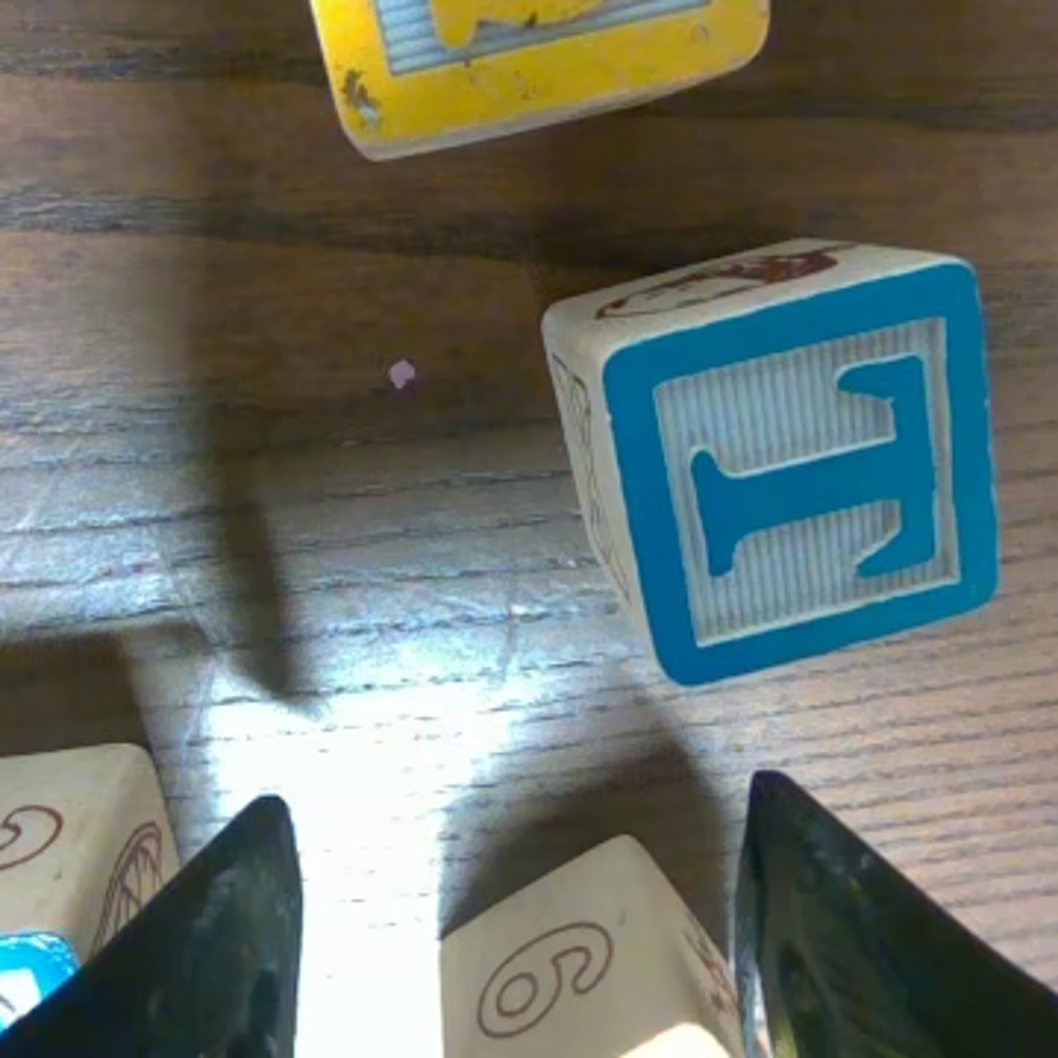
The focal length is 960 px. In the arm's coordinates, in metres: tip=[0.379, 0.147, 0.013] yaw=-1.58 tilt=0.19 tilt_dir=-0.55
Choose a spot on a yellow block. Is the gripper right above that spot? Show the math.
Yellow block: at (459, 72)
Going straight down, the gripper lands at: (481, 765)
Gap right in the image: about -0.004 m
Gap up in the image: about 0.071 m
Image right, in the arm's axes = (cos(yaw), sin(yaw)) = (cos(-1.58), sin(-1.58)) = (-0.009, -1.000)
Image up, in the arm's axes = (-sin(yaw), cos(yaw)) = (1.000, -0.009)
Move = gap right * image right + gap up * image up = -0.004 * (-0.009, -1.000) + 0.071 * (1.000, -0.009) = (0.071, 0.003) m
New position = tip + move = (0.379, 0.147) + (0.071, 0.003) = (0.450, 0.150) m
Distance to move = sqrt(0.071^2 + 0.003^2) = 0.071 m
Lined up (within 0.02 m)? 0.071 >= 0.02, so no
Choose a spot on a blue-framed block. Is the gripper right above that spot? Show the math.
Blue-framed block: at (915, 468)
Going straight down, the gripper lands at: (481, 765)
Gap right in the image: about 0.033 m
Gap up in the image: about 0.043 m
Image right, in the arm's axes = (cos(yaw), sin(yaw)) = (cos(-1.58), sin(-1.58)) = (-0.009, -1.000)
Image up, in the arm's axes = (-sin(yaw), cos(yaw)) = (1.000, -0.009)
Move = gap right * image right + gap up * image up = 0.033 * (-0.009, -1.000) + 0.043 * (1.000, -0.009) = (0.043, -0.033) m
New position = tip + move = (0.379, 0.147) + (0.043, -0.033) = (0.422, 0.114) m
Distance to move = sqrt(0.043^2 + (-0.033)^2) = 0.054 m
Lined up (within 0.02 m)? 0.054 >= 0.02, so no
